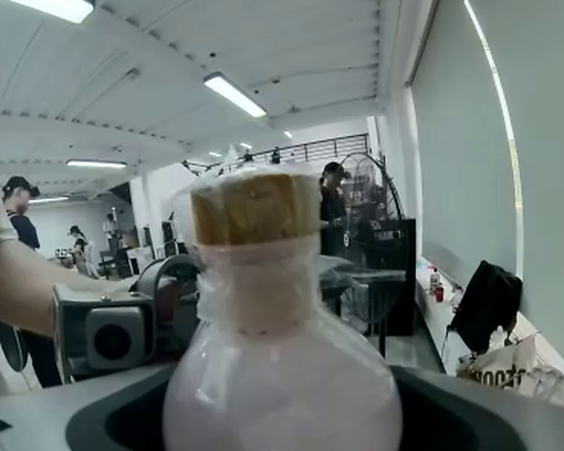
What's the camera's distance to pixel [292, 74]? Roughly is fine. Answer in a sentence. Its depth is about 2.9 m.
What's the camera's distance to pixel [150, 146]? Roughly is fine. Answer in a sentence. Its depth is about 4.4 m.
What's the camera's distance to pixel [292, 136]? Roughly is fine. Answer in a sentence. Its depth is about 5.0 m.
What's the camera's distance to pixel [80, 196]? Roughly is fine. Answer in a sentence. Its depth is about 5.2 m.
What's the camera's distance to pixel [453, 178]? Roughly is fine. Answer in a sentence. Its depth is about 1.7 m.
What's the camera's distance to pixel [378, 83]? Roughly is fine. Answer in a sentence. Its depth is about 3.2 m.
